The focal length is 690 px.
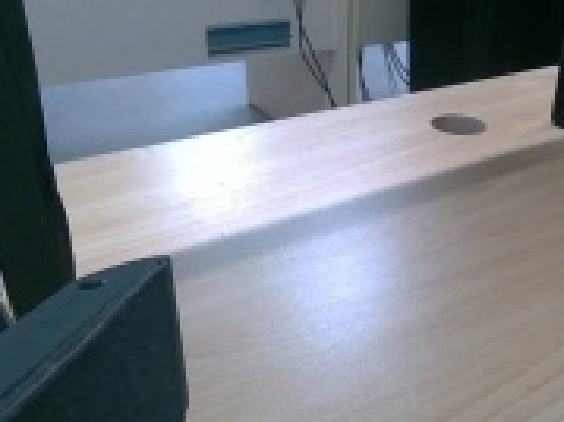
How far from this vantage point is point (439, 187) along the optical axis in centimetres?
60.6

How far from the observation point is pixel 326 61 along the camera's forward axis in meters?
1.967

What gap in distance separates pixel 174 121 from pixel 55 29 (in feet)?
2.830

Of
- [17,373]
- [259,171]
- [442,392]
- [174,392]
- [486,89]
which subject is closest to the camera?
[17,373]

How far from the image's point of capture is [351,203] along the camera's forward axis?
58.4 cm

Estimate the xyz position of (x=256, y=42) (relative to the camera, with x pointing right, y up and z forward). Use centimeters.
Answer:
(-5.6, 43.7, 185.4)

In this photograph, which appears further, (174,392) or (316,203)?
(316,203)

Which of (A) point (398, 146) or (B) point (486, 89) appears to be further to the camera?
(B) point (486, 89)

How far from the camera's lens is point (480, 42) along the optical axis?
65.08 inches

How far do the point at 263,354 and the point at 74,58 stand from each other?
140.5 cm

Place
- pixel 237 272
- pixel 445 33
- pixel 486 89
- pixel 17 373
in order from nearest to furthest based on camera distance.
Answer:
pixel 17 373
pixel 237 272
pixel 486 89
pixel 445 33

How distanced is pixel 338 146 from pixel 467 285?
0.907 feet

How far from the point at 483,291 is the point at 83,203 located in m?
0.330

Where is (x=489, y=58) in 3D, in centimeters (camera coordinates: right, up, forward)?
(52.1, 38.8, 167.7)

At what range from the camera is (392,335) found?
414mm

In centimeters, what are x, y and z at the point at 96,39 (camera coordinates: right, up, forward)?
(-40.2, 38.4, 167.8)

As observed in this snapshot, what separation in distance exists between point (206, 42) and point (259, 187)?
1.257m

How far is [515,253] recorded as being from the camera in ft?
1.629

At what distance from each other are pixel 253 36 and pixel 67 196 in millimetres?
1314

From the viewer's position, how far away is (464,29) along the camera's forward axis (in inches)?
66.40

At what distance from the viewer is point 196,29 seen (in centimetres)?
177.3

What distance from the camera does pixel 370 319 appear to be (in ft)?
1.407

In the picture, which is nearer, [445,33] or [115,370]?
[115,370]
